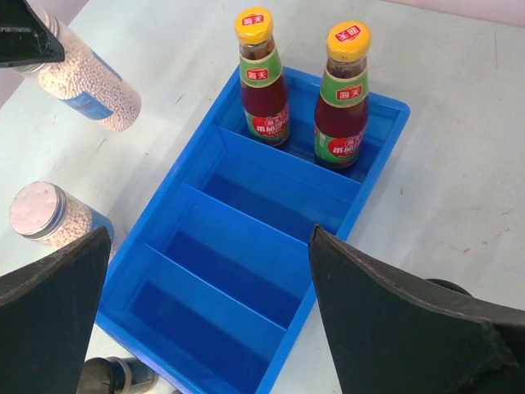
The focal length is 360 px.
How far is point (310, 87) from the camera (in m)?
0.400
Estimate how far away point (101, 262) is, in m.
0.137
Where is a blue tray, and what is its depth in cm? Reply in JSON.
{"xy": [166, 315], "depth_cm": 41.9}
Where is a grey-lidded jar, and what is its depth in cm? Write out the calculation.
Position in the image: (79, 80)
Edges: (58, 97), (93, 51)
Span in pixels = √((93 - 58)² + (97 - 51)²) = 58 px
Physical span ≈ 5.5 cm
Depth = focal length × physical span / span in pixels = 360 × 5.5 / 58 = 34.1 cm
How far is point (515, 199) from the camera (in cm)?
37.5
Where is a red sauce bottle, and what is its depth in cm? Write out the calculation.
Position in the image: (262, 80)
Edges: (241, 78), (282, 75)
Span in pixels = √((282 - 241)² + (78 - 75)²) = 41 px
Physical span ≈ 4.1 cm
Depth = focal length × physical span / span in pixels = 360 × 4.1 / 41 = 36.0 cm
